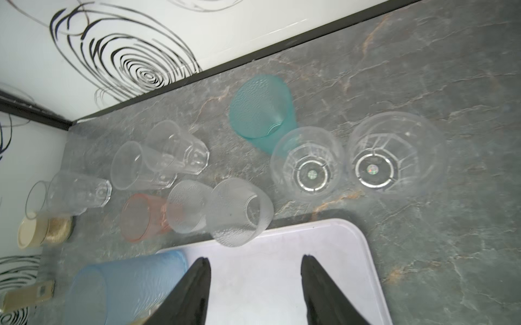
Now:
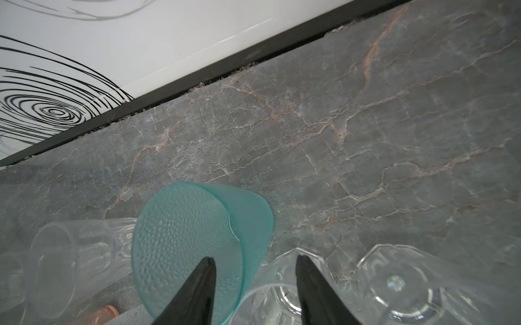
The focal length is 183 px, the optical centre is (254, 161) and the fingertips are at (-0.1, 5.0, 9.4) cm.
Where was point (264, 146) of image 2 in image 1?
[294, 95]
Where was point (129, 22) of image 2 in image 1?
[221, 15]
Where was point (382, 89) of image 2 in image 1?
[373, 60]
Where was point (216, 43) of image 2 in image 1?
[268, 33]
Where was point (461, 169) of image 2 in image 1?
[417, 104]
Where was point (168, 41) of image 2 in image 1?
[239, 28]
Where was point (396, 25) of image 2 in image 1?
[384, 23]
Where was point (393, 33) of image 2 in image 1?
[382, 28]
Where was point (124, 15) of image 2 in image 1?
[220, 9]
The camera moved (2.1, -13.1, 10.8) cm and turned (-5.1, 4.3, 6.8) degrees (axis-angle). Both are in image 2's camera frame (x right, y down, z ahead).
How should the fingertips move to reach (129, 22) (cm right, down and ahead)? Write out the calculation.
Match in image 1: (221, 15)
Lens distortion: small
Without the rotation = (221, 15) rotated by (5.1, -4.3, -6.8) degrees = (183, -11)
Parallax in x = 183 − 129 = 54 px
Pixels from centre = 183 − 254 = -71 px
Depth = (focal length × move right − pixels from centre × move ahead) ÷ parallax = (183 × 2.1 − (-71) × 10.8) ÷ 54 = (384.3 − (-766.8)) ÷ 54 = 1151.1 ÷ 54 = 21.3 cm
Right of the camera ≈ -14.7 cm
Down from the camera ≈ -15.2 cm
Offset = (right, down, depth) − fingertips = (-14.7, -15.2, 21.3) − (-0.1, 5.0, 9.4) = (-14.6, -20.2, 11.9) cm
Is that point where the fingertips would close? no
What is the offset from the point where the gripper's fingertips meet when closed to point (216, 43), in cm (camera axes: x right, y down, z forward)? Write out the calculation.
Match in image 1: (268, 33)
Lens distortion: small, but non-square pixels can throw off triangulation
Estimated depth ≈ 24.4 cm
Right of the camera ≈ -5.1 cm
Down from the camera ≈ -14.8 cm
Offset = (right, down, depth) − fingertips = (-5.1, -14.8, 24.4) − (-0.1, 5.0, 9.4) = (-5.0, -19.8, 15.0) cm
Is that point where the fingertips would close? no
